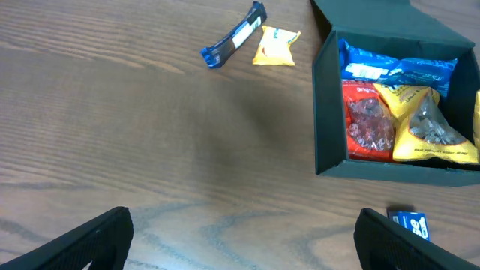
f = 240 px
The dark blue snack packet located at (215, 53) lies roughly 30.3 cm from the fingertips.
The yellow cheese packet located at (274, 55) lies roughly 31.4 cm from the fingertips.
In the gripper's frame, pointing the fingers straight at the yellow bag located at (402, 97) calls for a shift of 22.4 cm right and 2.8 cm down.
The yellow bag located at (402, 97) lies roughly 34.1 cm from the fingertips.
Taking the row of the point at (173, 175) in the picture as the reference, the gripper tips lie below it.
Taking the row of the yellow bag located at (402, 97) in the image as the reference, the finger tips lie below it.
